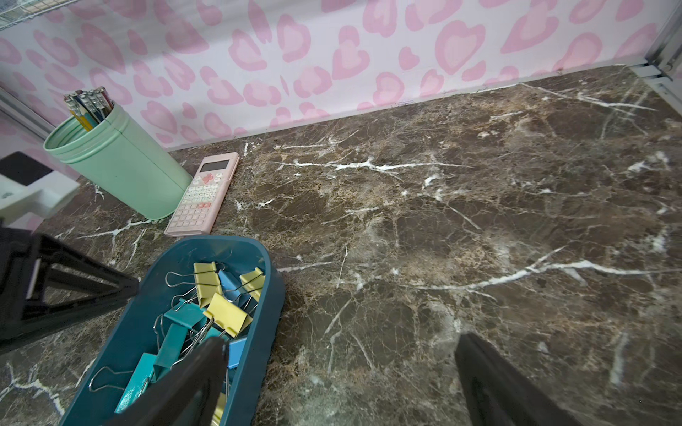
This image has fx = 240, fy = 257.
**Question:** To get the calculator out of the picture by the shortest sideways route, do I slide it left or right?
**Answer:** Left

**Question:** With sorted(objs, key=lambda o: o.x), would the calculator appear before or after a detection at the image's centre column?
**Answer:** Before

**Question:** If y grows downward from the top of the photo, does the yellow clip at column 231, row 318 have a smaller y than the calculator?
**Answer:** No

**Question:** Which half of the photo should I crop off to remove the yellow clip, right or left?
**Answer:** Left

